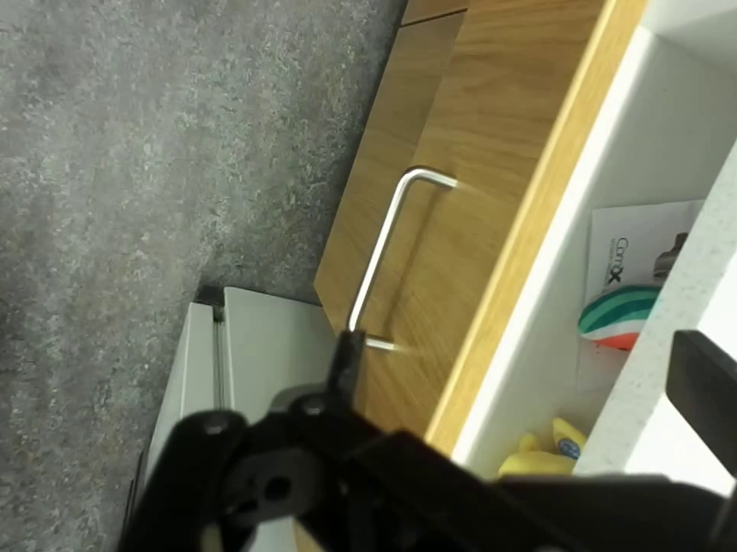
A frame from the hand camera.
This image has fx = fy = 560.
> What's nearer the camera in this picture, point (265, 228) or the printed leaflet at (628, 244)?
printed leaflet at (628, 244)
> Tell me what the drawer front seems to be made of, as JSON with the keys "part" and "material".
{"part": "drawer front", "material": "wood"}
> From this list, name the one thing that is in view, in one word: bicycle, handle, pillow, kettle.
Handle
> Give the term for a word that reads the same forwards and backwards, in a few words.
A palindrome
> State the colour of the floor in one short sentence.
The floor is mottled grey.
